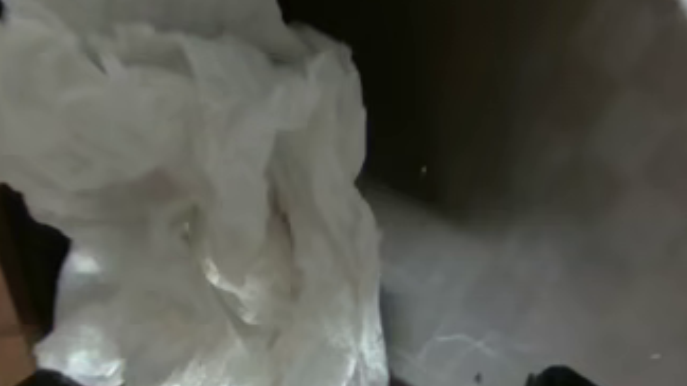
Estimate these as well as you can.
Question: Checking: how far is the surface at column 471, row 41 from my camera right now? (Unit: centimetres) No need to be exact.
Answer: ~12 cm

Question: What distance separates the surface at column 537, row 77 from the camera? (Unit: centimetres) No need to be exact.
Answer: ~12 cm

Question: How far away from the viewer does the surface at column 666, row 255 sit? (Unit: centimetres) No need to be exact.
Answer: ~13 cm

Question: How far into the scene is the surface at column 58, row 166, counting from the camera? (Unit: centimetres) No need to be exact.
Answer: ~9 cm

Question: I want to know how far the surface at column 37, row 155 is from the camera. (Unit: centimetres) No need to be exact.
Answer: ~8 cm

